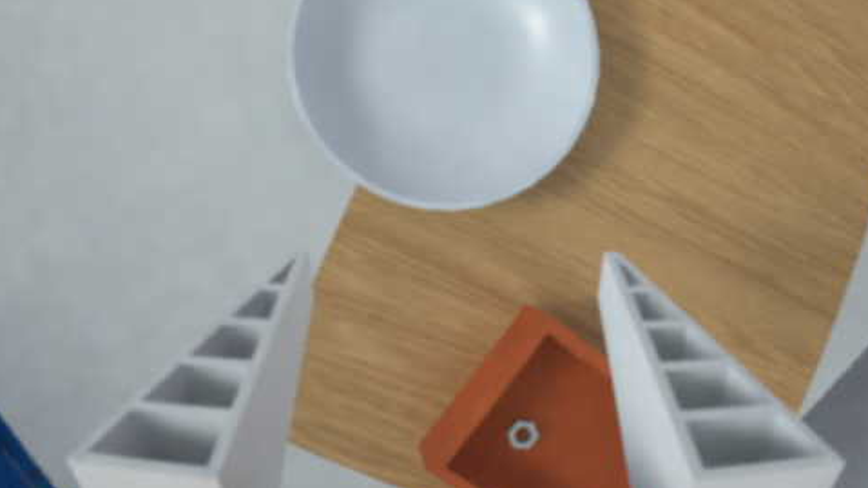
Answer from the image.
sideways alignment to the tray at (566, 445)	right: 0.051 m
the nut left-right relation to gripper	right
distance, fingertips to the bowl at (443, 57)	0.178 m
the spot at (24, 129) lateral offset relative to the gripper	left: 0.209 m
the spot at (698, 153) left/right of gripper	right
